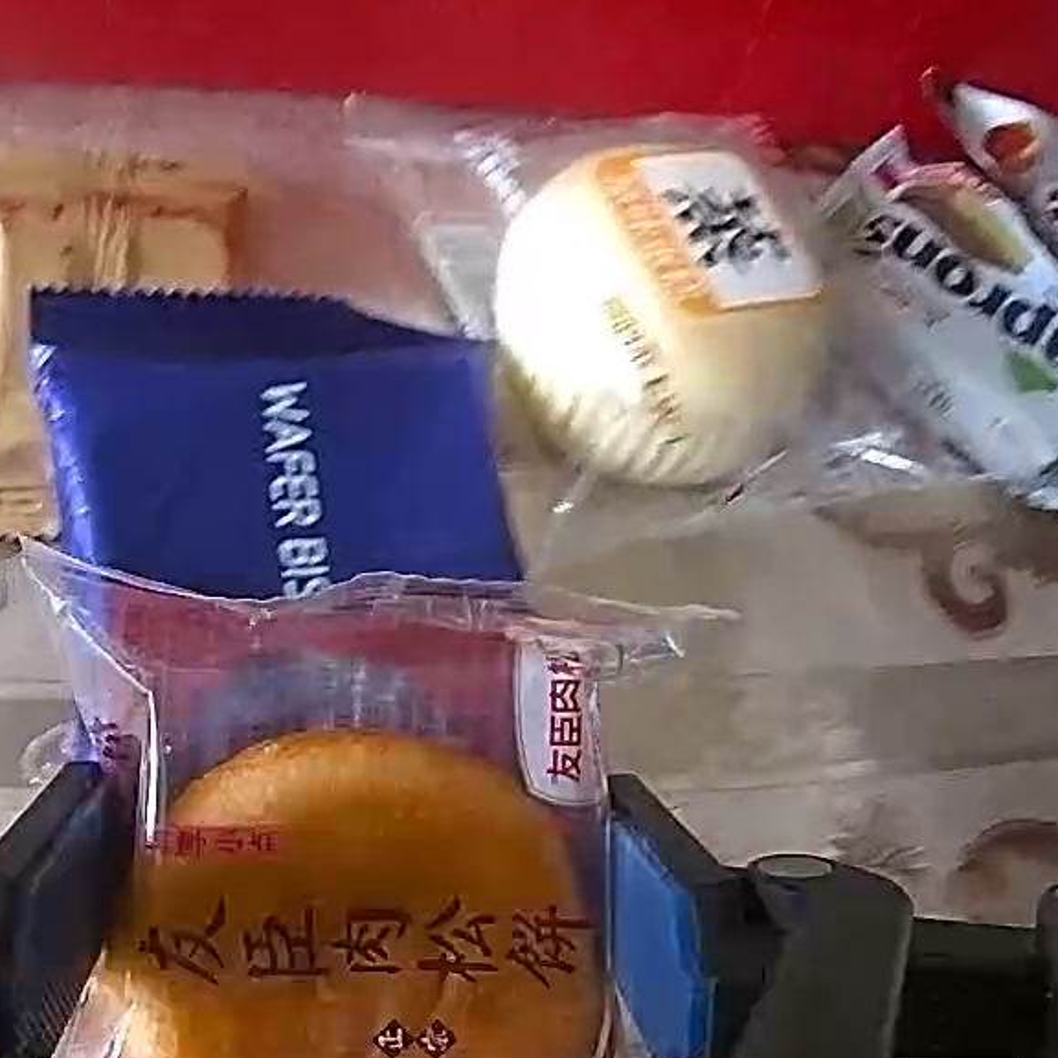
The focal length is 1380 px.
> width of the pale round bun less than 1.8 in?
No
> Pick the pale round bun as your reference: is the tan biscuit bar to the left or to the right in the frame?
Left
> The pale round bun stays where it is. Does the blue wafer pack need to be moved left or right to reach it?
Right
